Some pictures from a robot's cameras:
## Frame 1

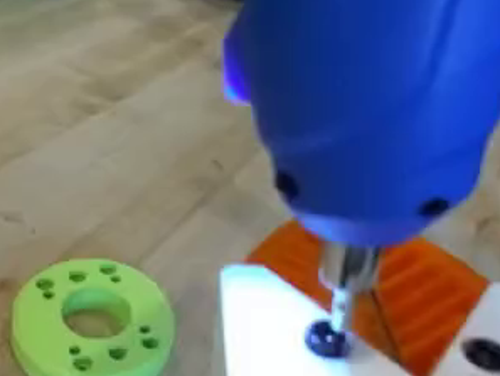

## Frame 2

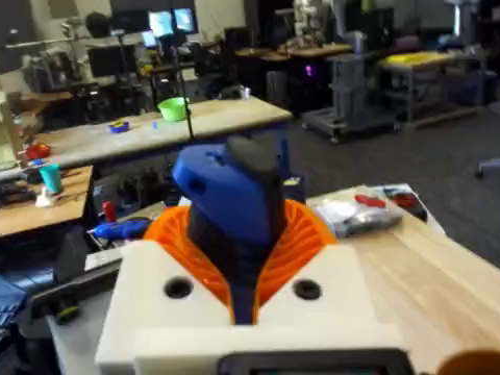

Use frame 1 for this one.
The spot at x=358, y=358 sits ten centimetres from the camera.
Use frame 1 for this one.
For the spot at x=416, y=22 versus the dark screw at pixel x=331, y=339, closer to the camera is the spot at x=416, y=22.
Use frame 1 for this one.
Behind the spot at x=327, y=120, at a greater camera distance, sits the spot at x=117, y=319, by twenty-six centimetres.
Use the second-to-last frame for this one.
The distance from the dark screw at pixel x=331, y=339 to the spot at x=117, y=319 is twenty-seven centimetres.
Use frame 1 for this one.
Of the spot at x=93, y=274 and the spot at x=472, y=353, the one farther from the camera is the spot at x=93, y=274.
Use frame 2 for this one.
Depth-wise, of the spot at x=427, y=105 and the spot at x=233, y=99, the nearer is the spot at x=233, y=99.
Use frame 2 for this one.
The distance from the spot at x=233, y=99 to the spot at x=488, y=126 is two hundred eighty-four centimetres.
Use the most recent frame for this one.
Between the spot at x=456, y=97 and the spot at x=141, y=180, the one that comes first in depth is the spot at x=141, y=180.
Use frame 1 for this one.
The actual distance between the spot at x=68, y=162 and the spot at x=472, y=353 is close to forty-one centimetres.
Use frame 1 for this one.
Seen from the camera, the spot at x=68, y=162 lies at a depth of forty-seven centimetres.
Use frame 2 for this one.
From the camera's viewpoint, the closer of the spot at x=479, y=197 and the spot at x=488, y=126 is the spot at x=479, y=197.
